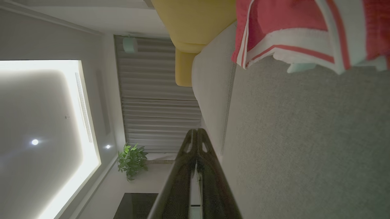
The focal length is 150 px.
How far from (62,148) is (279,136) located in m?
3.260

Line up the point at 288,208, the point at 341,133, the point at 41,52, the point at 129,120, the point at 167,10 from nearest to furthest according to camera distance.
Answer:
the point at 341,133 < the point at 288,208 < the point at 167,10 < the point at 41,52 < the point at 129,120

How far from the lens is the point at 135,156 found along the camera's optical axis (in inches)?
133.60

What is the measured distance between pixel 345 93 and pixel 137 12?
2046 millimetres

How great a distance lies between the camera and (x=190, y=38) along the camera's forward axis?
114.5 centimetres

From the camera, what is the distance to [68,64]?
2.393 metres

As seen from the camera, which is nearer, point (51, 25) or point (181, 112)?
point (51, 25)

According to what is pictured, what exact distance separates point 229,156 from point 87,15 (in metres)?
2.440

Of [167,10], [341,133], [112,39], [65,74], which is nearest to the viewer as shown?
[341,133]

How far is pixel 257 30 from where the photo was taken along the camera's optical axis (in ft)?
0.580

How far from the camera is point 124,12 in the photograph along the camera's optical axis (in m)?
1.620

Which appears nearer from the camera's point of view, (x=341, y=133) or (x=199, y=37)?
(x=341, y=133)

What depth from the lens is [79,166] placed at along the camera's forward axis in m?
2.864

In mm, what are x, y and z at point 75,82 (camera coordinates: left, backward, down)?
(2112, -2593, -704)

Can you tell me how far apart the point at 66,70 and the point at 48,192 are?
6.272 feet

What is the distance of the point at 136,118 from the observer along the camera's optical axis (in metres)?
3.856

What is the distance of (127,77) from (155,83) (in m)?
0.643

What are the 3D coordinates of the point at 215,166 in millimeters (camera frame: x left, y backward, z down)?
(-9, -72, 22)

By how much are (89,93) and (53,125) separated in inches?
36.02

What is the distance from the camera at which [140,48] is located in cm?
325.1

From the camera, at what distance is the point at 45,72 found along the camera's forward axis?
2.004 metres

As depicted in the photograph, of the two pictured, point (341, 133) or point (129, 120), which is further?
point (129, 120)

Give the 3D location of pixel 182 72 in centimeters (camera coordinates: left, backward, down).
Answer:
(24.0, -271.4, -89.8)
